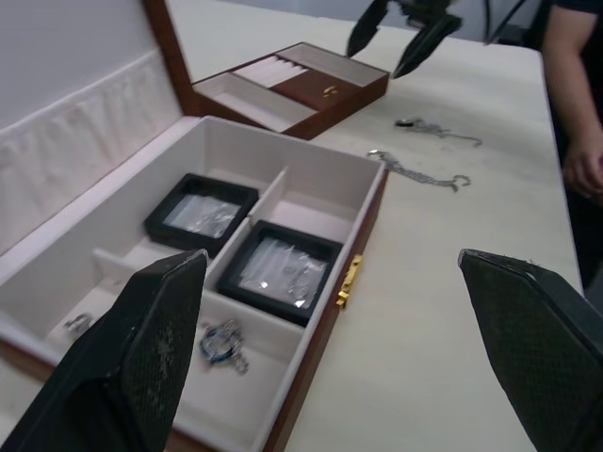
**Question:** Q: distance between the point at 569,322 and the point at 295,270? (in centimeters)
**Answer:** Around 20.6 centimeters

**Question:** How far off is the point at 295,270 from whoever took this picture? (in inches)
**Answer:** Around 10.3 inches

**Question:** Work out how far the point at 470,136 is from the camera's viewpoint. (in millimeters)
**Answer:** Around 429 millimeters

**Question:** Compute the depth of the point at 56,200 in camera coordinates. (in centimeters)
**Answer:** Around 23.3 centimeters

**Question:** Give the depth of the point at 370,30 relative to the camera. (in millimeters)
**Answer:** Around 413 millimeters

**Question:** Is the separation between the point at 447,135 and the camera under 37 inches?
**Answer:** Yes

